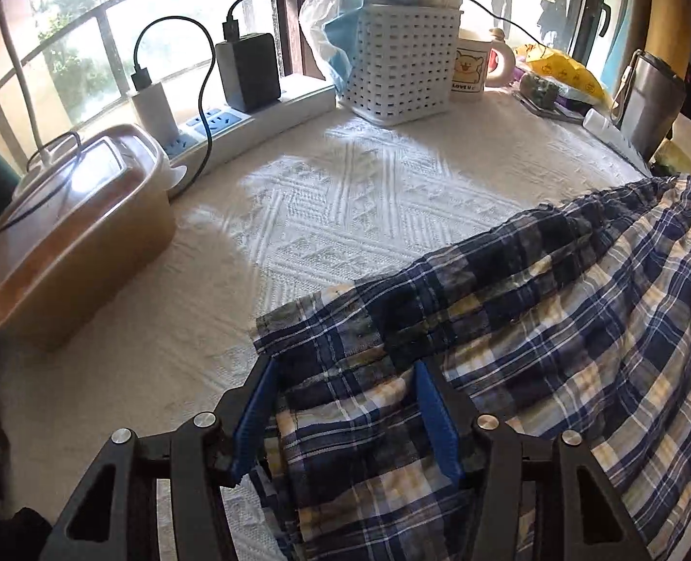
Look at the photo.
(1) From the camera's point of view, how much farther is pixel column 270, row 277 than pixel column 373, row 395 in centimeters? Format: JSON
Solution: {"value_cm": 4.6}
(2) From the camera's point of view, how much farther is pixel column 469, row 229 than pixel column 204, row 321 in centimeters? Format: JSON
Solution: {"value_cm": 3.1}
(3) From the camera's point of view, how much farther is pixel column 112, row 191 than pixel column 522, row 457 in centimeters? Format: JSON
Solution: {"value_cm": 6.4}
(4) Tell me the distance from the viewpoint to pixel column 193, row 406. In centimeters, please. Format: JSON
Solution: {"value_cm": 12.0}
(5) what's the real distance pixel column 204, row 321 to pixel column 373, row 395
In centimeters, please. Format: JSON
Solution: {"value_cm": 9.4}
